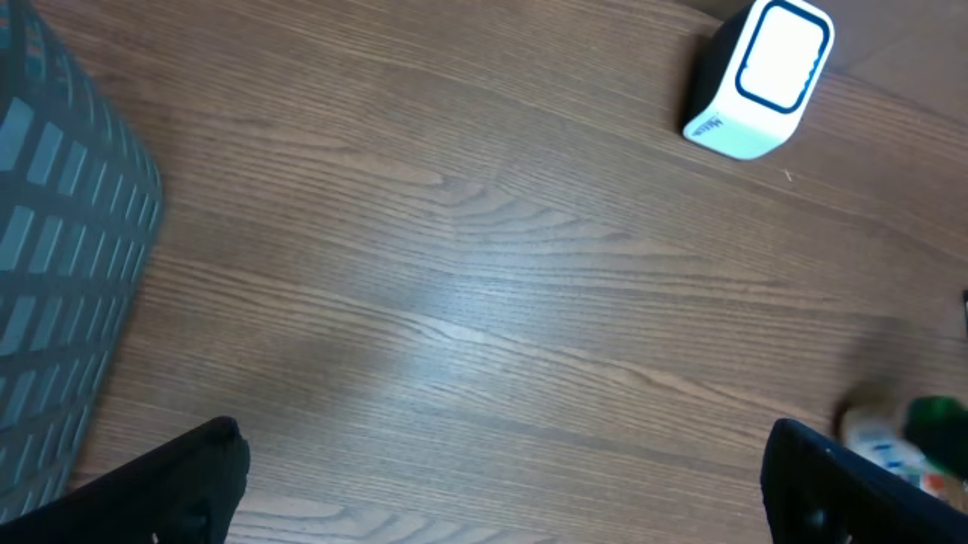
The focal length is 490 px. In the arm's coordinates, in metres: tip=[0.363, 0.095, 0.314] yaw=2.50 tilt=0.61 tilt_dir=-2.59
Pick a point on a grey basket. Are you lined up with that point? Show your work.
Grey basket: at (79, 168)
Going straight down, the gripper lands at: (385, 352)
Error right in the picture: about -0.152 m
Error up in the picture: about 0.093 m
Picture right, in the arm's axes = (cos(yaw), sin(yaw)) = (cos(2.50), sin(2.50)) = (-0.801, 0.598)
Picture up, in the arm's axes = (-sin(yaw), cos(yaw)) = (-0.598, -0.801)
Move = error right * picture right + error up * picture up = -0.152 * (-0.801, 0.598) + 0.093 * (-0.598, -0.801) = (0.066, -0.165) m
New position = tip + move = (0.363, 0.095) + (0.066, -0.165) = (0.429, -0.070) m
Distance to move = sqrt(0.066^2 + (-0.165)^2) = 0.178 m
Lined up (within 0.02 m)? 0.178 >= 0.02, so no
